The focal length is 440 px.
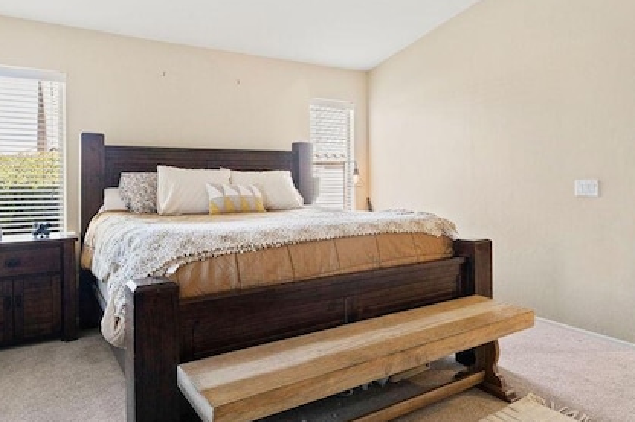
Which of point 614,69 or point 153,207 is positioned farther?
point 153,207

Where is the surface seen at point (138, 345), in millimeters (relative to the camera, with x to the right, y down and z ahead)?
(-677, 505, 1738)

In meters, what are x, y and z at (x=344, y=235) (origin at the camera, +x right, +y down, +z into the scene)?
(0.15, 0.12, 2.32)

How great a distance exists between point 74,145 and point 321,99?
2629 mm

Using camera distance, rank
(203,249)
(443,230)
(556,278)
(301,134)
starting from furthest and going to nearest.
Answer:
(301,134) → (556,278) → (443,230) → (203,249)

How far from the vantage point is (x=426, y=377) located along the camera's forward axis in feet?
8.74

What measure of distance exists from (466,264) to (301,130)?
286 cm

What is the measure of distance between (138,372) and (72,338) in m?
2.07

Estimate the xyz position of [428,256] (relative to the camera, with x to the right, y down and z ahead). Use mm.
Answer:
(674, 271, 2624)

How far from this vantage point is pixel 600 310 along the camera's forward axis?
3213mm

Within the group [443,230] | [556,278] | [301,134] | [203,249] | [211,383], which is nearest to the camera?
[211,383]

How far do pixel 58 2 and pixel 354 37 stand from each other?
2643 mm

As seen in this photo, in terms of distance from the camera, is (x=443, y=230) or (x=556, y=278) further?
(x=556, y=278)

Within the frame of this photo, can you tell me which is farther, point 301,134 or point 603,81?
point 301,134

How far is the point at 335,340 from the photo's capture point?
200 cm

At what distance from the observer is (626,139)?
2982 mm

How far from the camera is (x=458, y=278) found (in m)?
2.72

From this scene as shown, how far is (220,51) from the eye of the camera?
4.48m

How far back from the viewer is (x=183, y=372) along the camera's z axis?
173 cm

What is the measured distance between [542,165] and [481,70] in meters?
1.10

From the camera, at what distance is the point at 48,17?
3.60 meters

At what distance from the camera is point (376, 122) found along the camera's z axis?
17.7ft

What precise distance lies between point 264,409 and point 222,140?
3.40 meters
